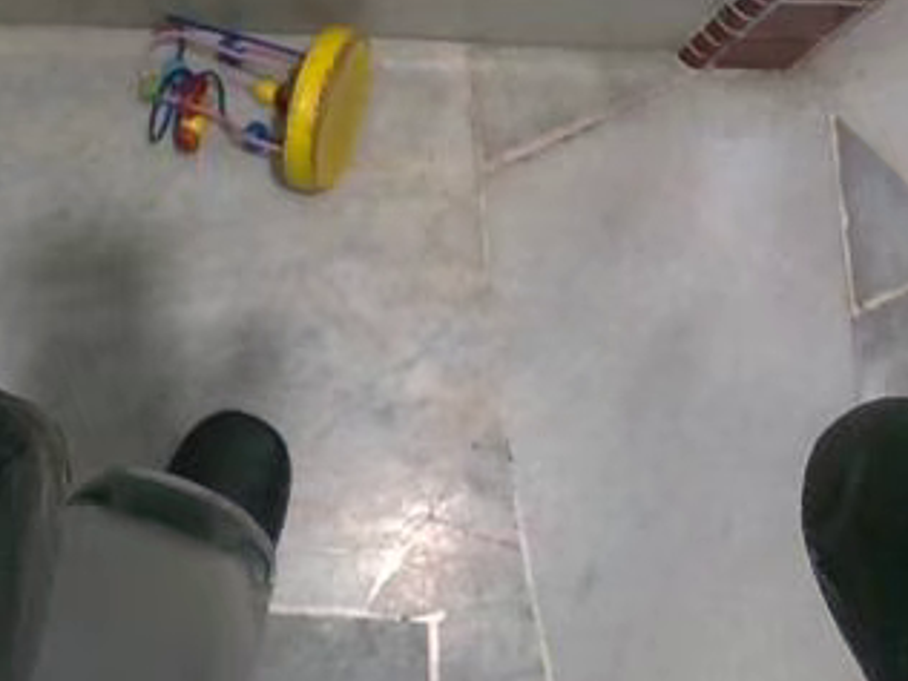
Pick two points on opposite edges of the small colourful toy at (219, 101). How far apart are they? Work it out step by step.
True size ≈ 12.6 cm
Edges: (141, 96), (364, 112)
Apparent size = √((364 − 141)² + (112 − 96)²) = 224 px
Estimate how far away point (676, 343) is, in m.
0.665
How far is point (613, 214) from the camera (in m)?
0.667
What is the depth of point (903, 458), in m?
0.090
